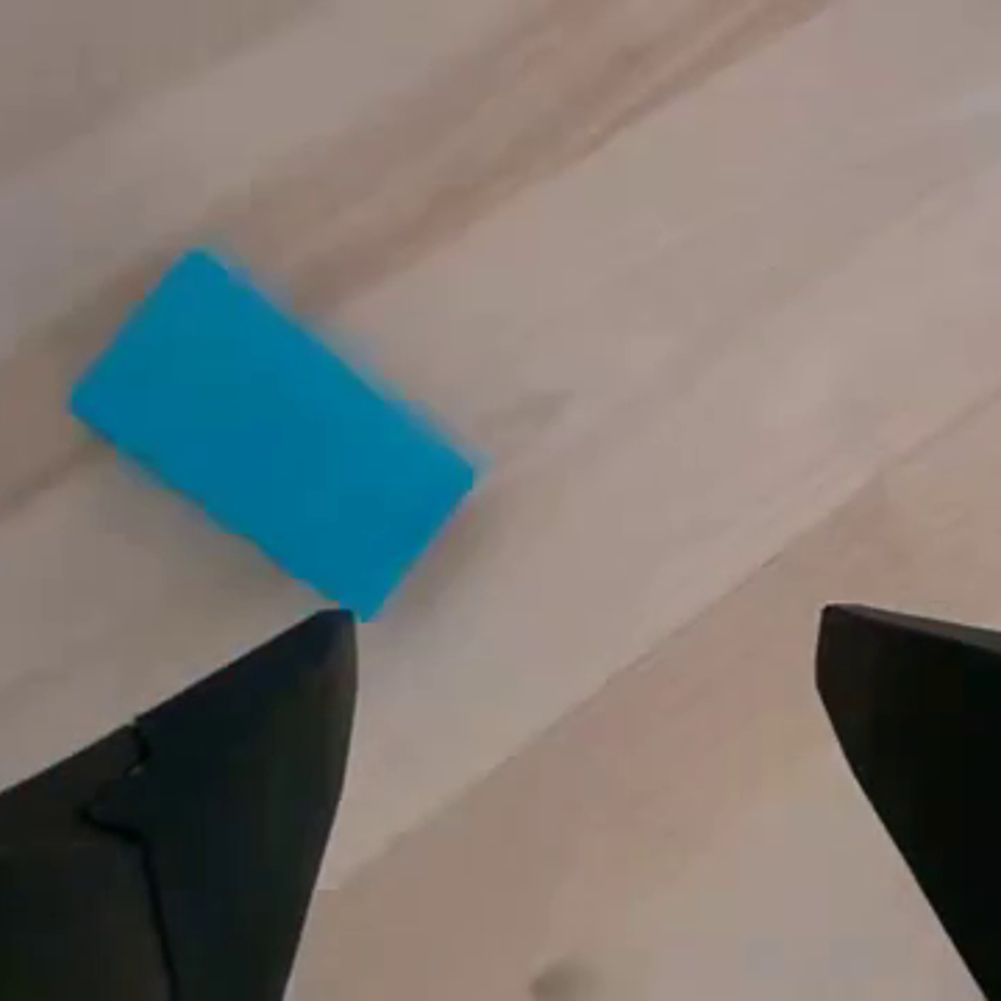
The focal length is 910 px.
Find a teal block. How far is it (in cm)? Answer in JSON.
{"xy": [218, 393], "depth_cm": 14.8}
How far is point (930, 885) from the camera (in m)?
0.087
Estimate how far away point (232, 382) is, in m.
0.148
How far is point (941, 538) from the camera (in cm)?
21.4
